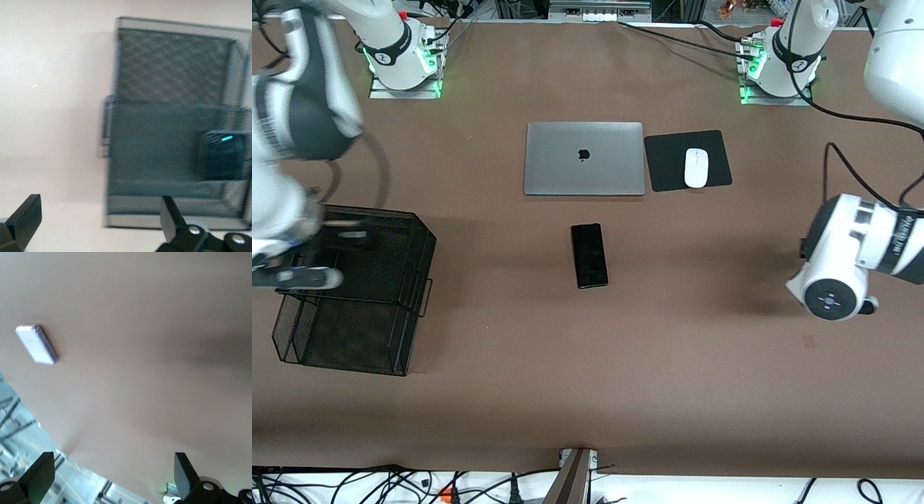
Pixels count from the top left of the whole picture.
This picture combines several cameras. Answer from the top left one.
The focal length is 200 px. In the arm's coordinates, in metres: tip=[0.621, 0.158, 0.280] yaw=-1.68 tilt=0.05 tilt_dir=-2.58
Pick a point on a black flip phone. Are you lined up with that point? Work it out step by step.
Black flip phone: pixel (222, 155)
Going straight down, the gripper lands at: (105, 149)
Offset right in the picture ≈ 0.182 m
Offset up in the picture ≈ -0.011 m
Picture right, in the arm's axes = (cos(yaw), sin(yaw)) = (cos(-1.68), sin(-1.68)) = (-0.109, -0.994)
Picture up, in the arm's axes = (-sin(yaw), cos(yaw)) = (0.994, -0.109)
Move = offset right * picture right + offset up * picture up = 0.182 * (-0.109, -0.994) + (-0.011) * (0.994, -0.109) = (-0.031, -0.180) m
Goal = tip + move = (0.621, 0.158) + (-0.031, -0.180) = (0.590, -0.022) m
Length of the move = sqrt((-0.031)^2 + (-0.180)^2) = 0.183 m
Lined up (within 0.02 m)? 0.183 >= 0.02, so no
